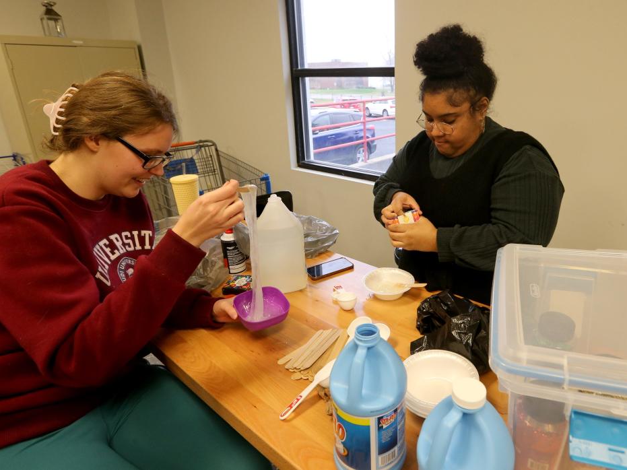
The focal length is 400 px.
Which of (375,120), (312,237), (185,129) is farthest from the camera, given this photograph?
(185,129)

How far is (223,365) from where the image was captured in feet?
3.11

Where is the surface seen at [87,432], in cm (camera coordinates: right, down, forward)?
(-53, 47, 94)

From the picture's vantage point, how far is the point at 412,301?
116cm

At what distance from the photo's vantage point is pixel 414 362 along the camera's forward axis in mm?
839

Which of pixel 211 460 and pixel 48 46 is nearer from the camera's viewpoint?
pixel 211 460

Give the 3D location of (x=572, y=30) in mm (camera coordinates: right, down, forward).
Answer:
(1033, -815, 1607)

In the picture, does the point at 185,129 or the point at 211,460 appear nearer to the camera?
the point at 211,460

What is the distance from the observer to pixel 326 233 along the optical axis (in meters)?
1.57

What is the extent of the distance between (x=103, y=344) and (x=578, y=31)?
196cm

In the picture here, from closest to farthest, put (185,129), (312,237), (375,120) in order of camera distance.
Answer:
(312,237)
(375,120)
(185,129)

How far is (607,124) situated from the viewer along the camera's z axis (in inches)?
63.4

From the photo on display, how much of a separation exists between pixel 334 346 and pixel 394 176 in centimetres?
90

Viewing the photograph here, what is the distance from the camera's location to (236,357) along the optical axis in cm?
98

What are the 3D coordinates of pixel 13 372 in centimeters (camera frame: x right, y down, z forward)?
(-67, 31, 90)

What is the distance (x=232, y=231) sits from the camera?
143 centimetres

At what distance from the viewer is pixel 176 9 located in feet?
11.3

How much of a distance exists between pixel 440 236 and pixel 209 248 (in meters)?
0.82

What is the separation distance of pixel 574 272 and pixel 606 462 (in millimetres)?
390

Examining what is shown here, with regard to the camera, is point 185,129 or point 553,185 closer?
point 553,185

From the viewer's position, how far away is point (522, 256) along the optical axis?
2.61 feet

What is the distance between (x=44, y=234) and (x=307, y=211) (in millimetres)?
2322

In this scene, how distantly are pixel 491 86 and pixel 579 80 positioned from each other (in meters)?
0.64
